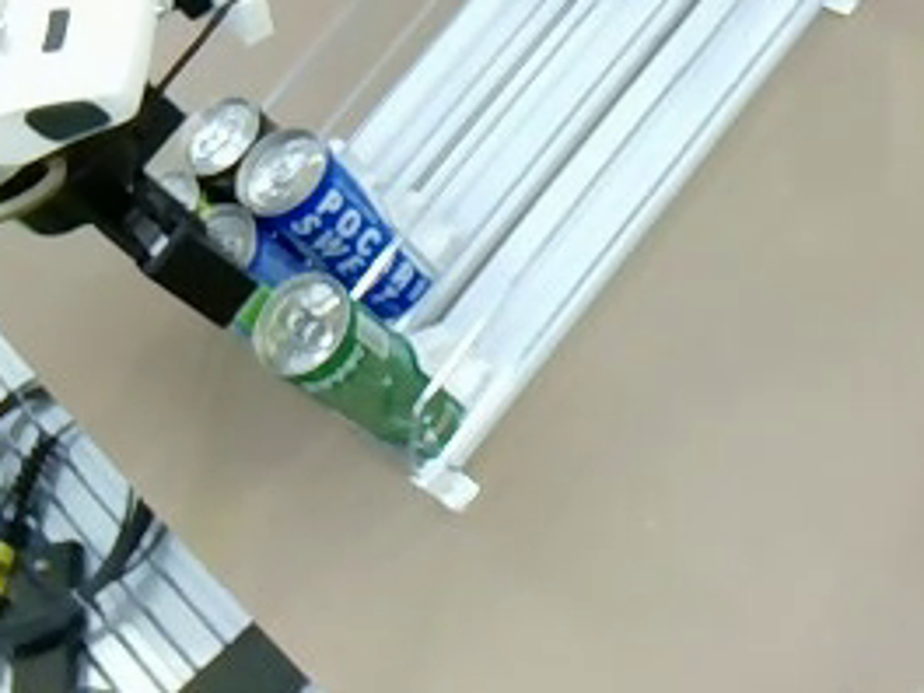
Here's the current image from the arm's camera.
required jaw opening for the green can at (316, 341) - 4.7 cm
